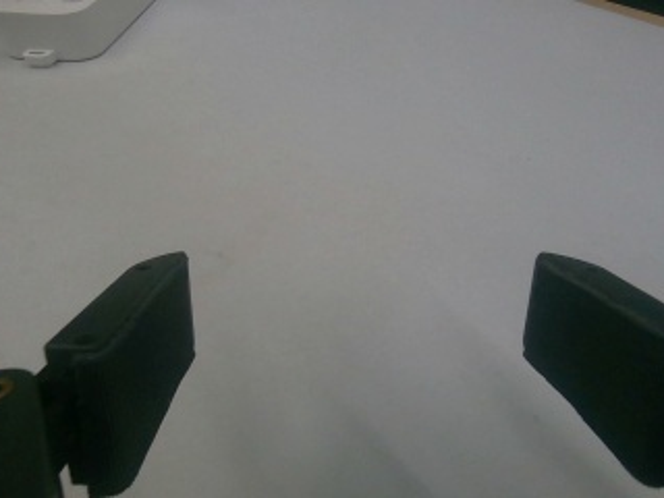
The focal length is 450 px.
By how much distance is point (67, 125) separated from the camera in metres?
0.244

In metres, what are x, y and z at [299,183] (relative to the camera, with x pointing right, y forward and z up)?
(-0.016, 0.217, 0.031)

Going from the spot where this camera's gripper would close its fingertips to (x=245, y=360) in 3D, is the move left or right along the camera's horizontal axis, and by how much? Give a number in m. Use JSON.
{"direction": "left", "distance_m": 0.032}

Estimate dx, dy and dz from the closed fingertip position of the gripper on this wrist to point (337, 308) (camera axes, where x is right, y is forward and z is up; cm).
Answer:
(-0.1, 5.4, -1.5)

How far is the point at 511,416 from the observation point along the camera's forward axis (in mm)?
142

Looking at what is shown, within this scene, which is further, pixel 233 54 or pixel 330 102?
pixel 233 54

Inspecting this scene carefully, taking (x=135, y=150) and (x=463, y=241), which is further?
(x=135, y=150)

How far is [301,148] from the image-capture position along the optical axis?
23.9 centimetres

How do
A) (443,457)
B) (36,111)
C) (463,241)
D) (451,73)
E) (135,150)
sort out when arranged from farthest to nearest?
(451,73)
(36,111)
(135,150)
(463,241)
(443,457)

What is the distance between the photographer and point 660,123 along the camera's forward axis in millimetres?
279

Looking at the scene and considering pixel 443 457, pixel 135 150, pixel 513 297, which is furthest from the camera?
pixel 135 150

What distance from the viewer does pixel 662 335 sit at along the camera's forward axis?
0.228 feet

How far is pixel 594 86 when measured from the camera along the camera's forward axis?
31.2 centimetres

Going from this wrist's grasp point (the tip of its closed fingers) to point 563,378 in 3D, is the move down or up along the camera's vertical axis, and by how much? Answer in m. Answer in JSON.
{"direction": "down", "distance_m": 0.019}

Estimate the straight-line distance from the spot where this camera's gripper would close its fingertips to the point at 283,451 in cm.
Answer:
5.7

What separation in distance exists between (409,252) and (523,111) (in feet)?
0.499

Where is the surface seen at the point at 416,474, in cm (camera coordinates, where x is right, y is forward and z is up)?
(2.3, 12.8, -6.3)

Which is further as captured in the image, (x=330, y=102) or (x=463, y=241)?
(x=330, y=102)

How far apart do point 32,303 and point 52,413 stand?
124 millimetres

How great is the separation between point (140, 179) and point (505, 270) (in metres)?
0.170

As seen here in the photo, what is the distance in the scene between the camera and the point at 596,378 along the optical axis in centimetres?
8.3

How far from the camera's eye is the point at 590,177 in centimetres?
23.5

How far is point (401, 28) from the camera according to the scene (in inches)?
14.63

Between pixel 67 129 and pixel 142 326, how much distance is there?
222 millimetres

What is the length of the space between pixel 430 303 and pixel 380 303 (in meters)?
0.019

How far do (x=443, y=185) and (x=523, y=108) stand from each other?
10.4 cm

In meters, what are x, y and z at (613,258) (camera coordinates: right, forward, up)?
(0.117, 0.194, -0.004)
